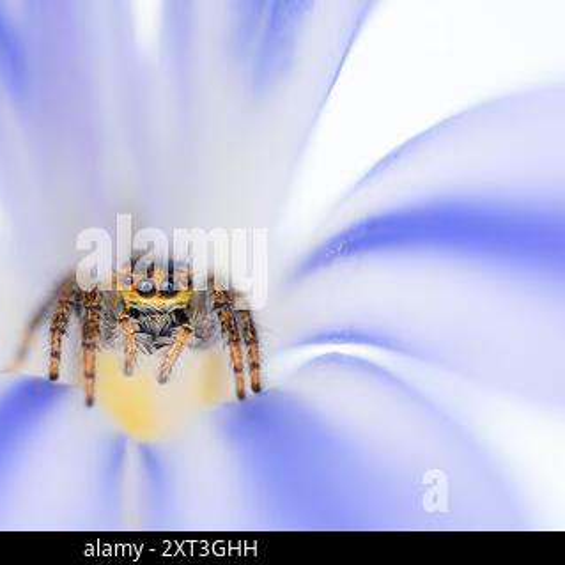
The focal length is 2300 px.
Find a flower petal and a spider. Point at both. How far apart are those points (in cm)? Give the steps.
Flower petal: pixel (326, 461), depth ≈ 7.4 cm
Spider: pixel (147, 323), depth ≈ 8.2 cm
Gap in the image plane ≈ 0.7 cm
Depth gap = 8.2 - 7.4 = 0.8 cm
Total distance = √(gap in the image plane² + depth gap²) = √(0.7² + 0.8²) = 1.1 cm
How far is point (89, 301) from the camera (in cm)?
8.1
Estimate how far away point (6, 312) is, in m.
0.084
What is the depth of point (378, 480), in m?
0.073
